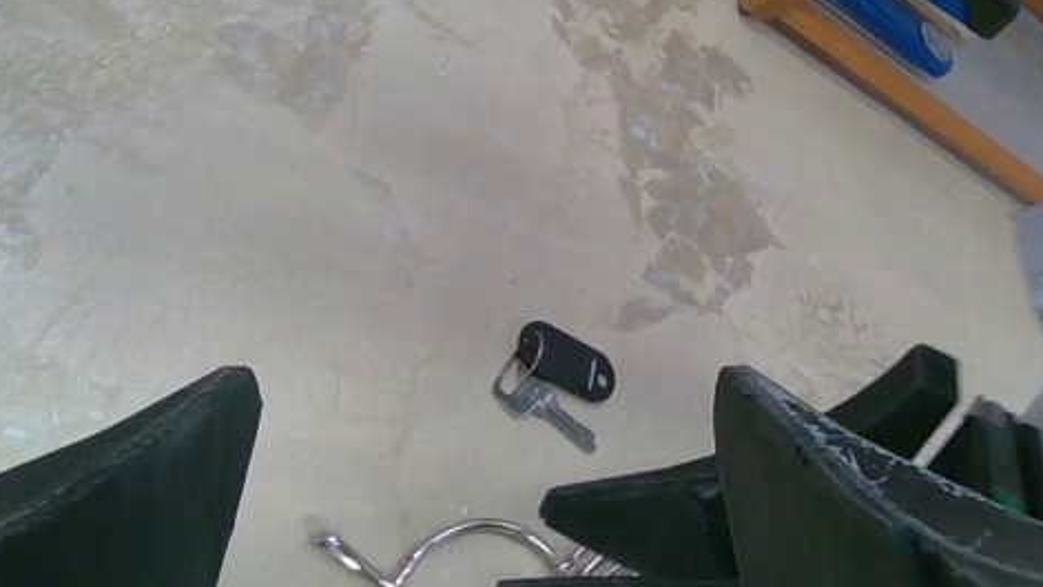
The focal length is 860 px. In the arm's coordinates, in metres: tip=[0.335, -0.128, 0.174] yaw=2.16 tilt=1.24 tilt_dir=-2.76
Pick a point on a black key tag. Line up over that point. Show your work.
Black key tag: at (552, 355)
Spot straight below the gripper: (239, 465)
Gap right in the picture ≈ 0.117 m
Gap up in the picture ≈ 0.048 m
Picture right, in the arm's axes = (cos(yaw), sin(yaw)) = (cos(2.16), sin(2.16)) = (-0.556, 0.831)
Picture up, in the arm's axes = (-sin(yaw), cos(yaw)) = (-0.831, -0.556)
Move = gap right × picture right + gap up × picture up = 0.117 × (-0.556, 0.831) + 0.048 × (-0.831, -0.556) = (-0.105, 0.071) m
New position = tip + move = (0.335, -0.128) + (-0.105, 0.071) = (0.230, -0.057) m
Distance to move = √((-0.105)² + 0.071²) = 0.127 m
Lined up to begin with (within 0.02 m)? 0.127 ≥ 0.02, so no
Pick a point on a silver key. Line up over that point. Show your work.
Silver key: at (532, 399)
Spot straight below the gripper: (239, 465)
Gap right in the picture ≈ 0.109 m
Gap up in the picture ≈ 0.030 m
Picture right, in the arm's axes = (cos(yaw), sin(yaw)) = (cos(2.16), sin(2.16)) = (-0.556, 0.831)
Picture up, in the arm's axes = (-sin(yaw), cos(yaw)) = (-0.831, -0.556)
Move = gap right × picture right + gap up × picture up = 0.109 × (-0.556, 0.831) + 0.030 × (-0.831, -0.556) = (-0.086, 0.074) m
New position = tip + move = (0.335, -0.128) + (-0.086, 0.074) = (0.249, -0.054) m
Distance to move = √((-0.086)² + 0.074²) = 0.113 m
Lined up to begin with (within 0.02 m)? 0.113 ≥ 0.02, so no
